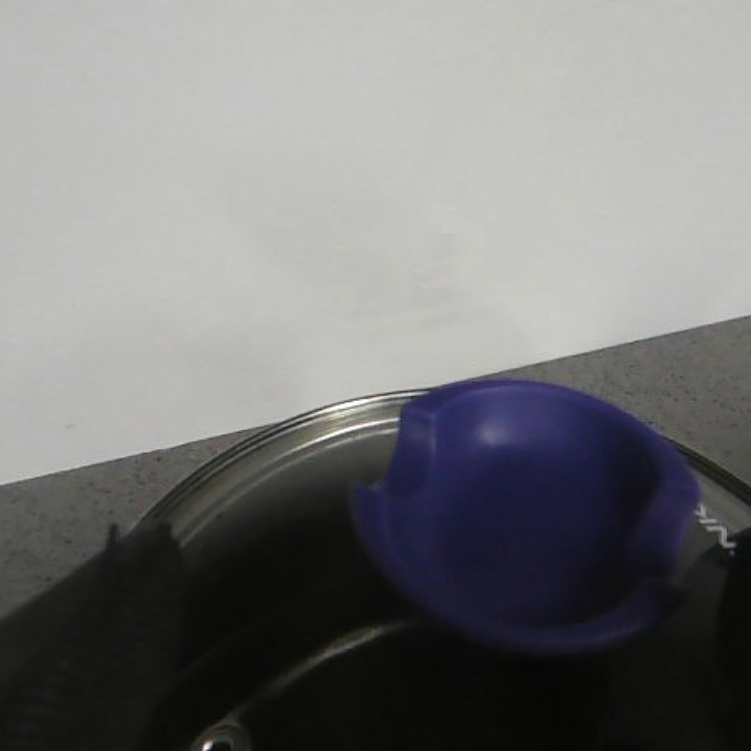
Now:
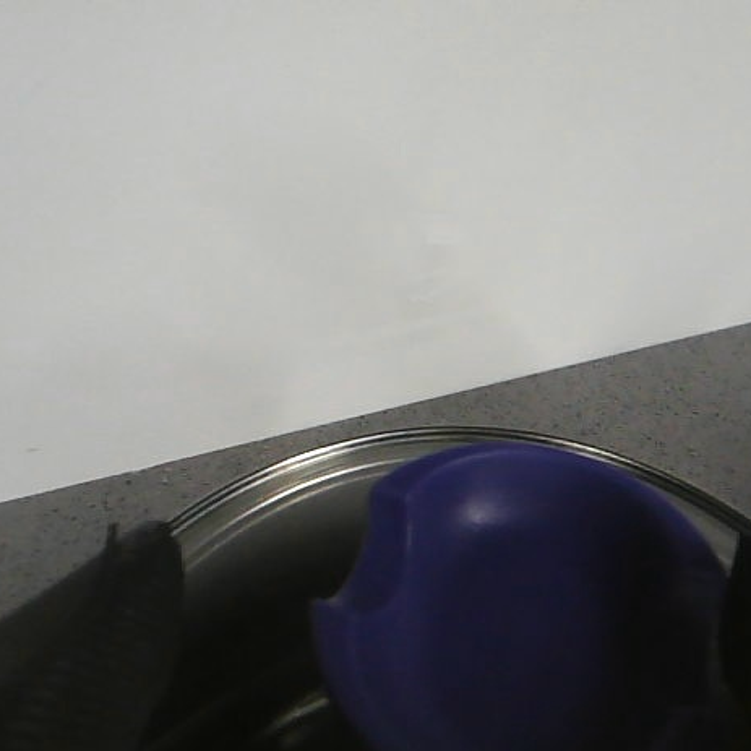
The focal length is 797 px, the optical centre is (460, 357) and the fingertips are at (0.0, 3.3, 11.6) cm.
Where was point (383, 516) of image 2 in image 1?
[410, 430]
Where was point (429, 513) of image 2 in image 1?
[450, 431]
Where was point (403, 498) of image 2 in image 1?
[428, 416]
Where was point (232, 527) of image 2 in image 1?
[256, 475]
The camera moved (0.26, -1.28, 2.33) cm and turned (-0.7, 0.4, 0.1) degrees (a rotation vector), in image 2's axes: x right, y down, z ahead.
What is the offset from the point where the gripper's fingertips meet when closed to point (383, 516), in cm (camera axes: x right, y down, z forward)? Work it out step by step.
Same point in image 1: (410, 430)
Lens distortion: small
Corrected for the turn = (410, 430) rotated by (0.7, -0.4, -0.1) degrees = (405, 420)
Parallax in y = 420 - 516 = -96 px
Pixels from centre = 420 - 357 = 63 px
Depth = (focal length × move down - pixels from centre × move ahead) / parallax = (797 × (-1.28) - 63 × 2.33) / (-96) = (-1020.16 - 146.79) / (-96) = -1166.95 / (-96) = 12.2 cm
Right of the camera = (x - centre x) × depth / focal length = (383 - 460) × 12.2 / 797 = -1.2 cm
Down from the camera = (y - centre y) × depth / focal length = (516 - 357) × 12.2 / 797 = 2.4 cm
Offset = (right, down, depth) - fingertips = (-1.2, 2.4, 12.2) - (0.0, 3.3, 11.6) = (-1.2, -0.9, 0.6) cm
Would the fingertips close on that exact spot? maybe
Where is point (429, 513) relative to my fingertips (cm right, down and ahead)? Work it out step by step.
Same point in image 1: (450, 431)
Lens distortion: small
Corrected for the turn = (450, 431) rotated by (0.7, -0.4, -0.1) degrees = (445, 421)
Parallax in y = 421 - 513 = -92 px
Pixels from centre = 421 - 357 = 64 px
Depth = (focal length × move down - pixels from centre × move ahead) / parallax = (797 × (-1.28) - 64 × 2.33) / (-92) = (-1020.16 - 149.12) / (-92) = -1169.28 / (-92) = 12.7 cm
Right of the camera = (x - centre x) × depth / focal length = (429 - 460) × 12.7 / 797 = -0.5 cm
Down from the camera = (y - centre y) × depth / focal length = (513 - 357) × 12.7 / 797 = 2.5 cm
Offset = (right, down, depth) - fingertips = (-0.5, 2.5, 12.7) - (0.0, 3.3, 11.6) = (-0.5, -0.8, 1.1) cm
Would the fingertips close on that exact spot? maybe
